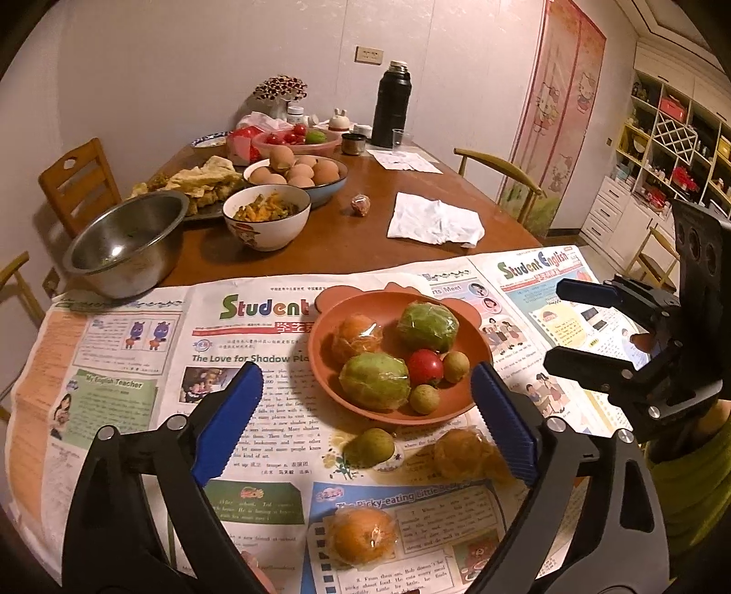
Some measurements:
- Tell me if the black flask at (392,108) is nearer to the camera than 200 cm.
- Yes.
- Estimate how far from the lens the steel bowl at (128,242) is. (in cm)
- The photo places the steel bowl at (128,242) at a depth of 30.5 cm.
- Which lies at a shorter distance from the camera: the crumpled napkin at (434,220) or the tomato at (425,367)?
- Checking the crumpled napkin at (434,220) against the tomato at (425,367), the one with less depth is the tomato.
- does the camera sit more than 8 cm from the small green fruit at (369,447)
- Yes.
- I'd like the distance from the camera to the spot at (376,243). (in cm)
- The spot at (376,243) is at a depth of 38.8 cm.
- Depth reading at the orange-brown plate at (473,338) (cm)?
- From the viewpoint of this photo, the orange-brown plate at (473,338) is 24.9 cm away.
